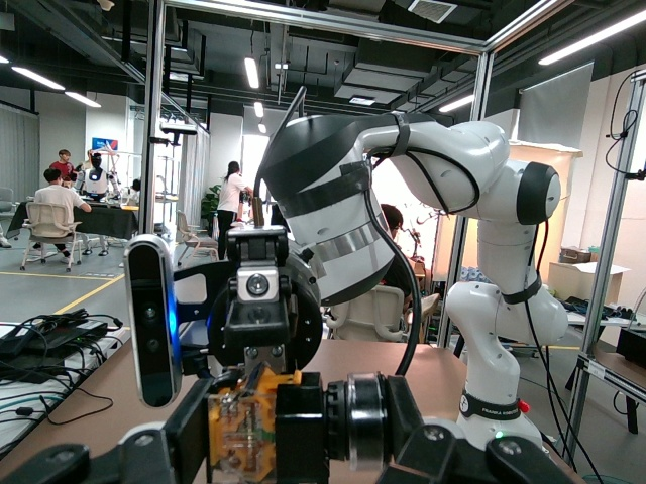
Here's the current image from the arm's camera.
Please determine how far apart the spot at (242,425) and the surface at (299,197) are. 27.7 cm
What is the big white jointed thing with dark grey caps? A robot arm.
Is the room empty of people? No, there are several people in the background.
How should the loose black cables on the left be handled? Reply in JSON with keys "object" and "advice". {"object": "loose black cables", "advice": "Move them gently without pulling on the connectors, and keep them clear of moving parts."}
